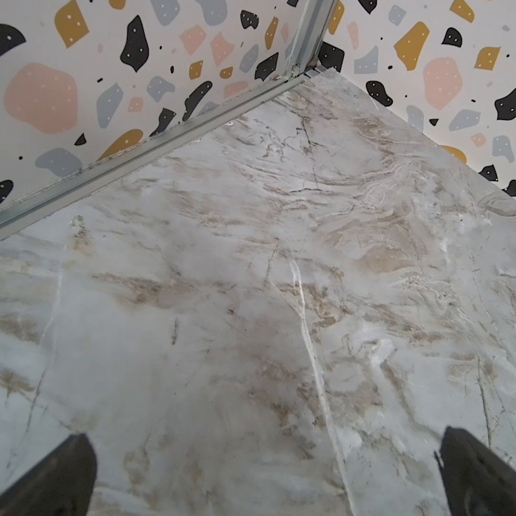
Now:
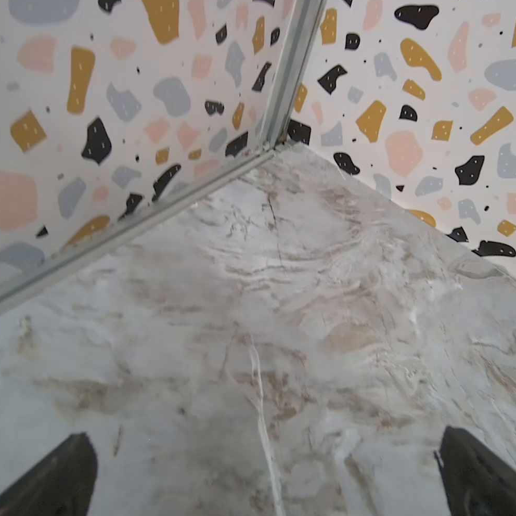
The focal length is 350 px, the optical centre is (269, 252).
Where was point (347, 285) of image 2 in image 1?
[381, 212]
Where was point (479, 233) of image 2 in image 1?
[510, 172]
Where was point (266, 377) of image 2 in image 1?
[306, 289]
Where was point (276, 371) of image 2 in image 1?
[316, 284]
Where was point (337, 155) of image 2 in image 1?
[370, 84]
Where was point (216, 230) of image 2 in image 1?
[252, 150]
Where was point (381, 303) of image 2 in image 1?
[413, 231]
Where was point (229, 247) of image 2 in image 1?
[266, 167]
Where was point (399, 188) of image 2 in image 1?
[433, 122]
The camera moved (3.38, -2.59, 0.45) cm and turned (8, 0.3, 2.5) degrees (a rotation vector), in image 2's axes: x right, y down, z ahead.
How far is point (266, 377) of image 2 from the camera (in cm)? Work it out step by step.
Same point in image 1: (306, 289)
Lens distortion: small, but non-square pixels can throw off triangulation
Depth ≈ 27.2 cm
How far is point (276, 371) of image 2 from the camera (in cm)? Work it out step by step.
Same point in image 1: (316, 284)
Lens distortion: small, but non-square pixels can throw off triangulation
Depth ≈ 27.8 cm
